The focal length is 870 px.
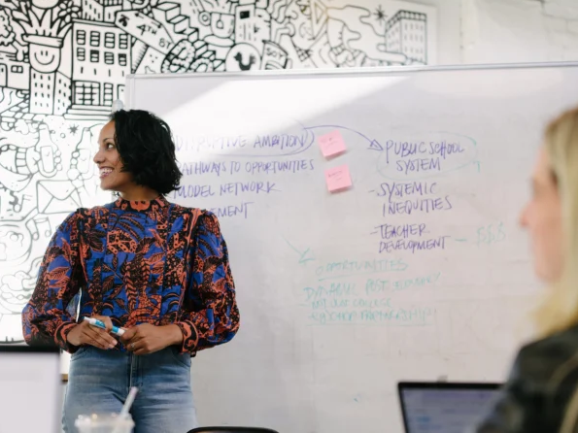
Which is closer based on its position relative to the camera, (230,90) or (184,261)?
(184,261)

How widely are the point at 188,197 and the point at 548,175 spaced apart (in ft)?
6.94

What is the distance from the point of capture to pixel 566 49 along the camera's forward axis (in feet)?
14.3

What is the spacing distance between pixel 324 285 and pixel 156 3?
1487 millimetres

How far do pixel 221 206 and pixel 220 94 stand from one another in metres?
0.41

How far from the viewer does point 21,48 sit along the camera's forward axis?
3.39 metres

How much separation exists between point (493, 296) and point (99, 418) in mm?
1973

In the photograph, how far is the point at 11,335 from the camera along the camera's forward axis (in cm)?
324

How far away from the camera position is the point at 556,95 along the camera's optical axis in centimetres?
304

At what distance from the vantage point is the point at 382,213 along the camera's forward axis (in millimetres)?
3006

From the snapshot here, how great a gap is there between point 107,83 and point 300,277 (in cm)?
121

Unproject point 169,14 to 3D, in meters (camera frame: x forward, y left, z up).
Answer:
(3.68, 0.51, 0.86)

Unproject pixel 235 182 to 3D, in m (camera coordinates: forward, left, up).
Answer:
(3.07, 0.19, 0.12)

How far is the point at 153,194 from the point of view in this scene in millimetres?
2732

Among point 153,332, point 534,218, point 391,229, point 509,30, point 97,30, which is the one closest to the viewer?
point 534,218

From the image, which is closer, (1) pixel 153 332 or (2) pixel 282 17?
(1) pixel 153 332

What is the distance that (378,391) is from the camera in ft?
9.57

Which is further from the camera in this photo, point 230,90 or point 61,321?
point 230,90

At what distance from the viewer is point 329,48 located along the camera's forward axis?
13.0 ft

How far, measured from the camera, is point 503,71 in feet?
10.0

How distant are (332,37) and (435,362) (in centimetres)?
169

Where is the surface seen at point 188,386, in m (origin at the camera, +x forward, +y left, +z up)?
(2.53, 0.29, -0.50)

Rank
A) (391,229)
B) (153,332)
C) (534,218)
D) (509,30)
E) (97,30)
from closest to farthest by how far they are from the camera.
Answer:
(534,218)
(153,332)
(391,229)
(97,30)
(509,30)
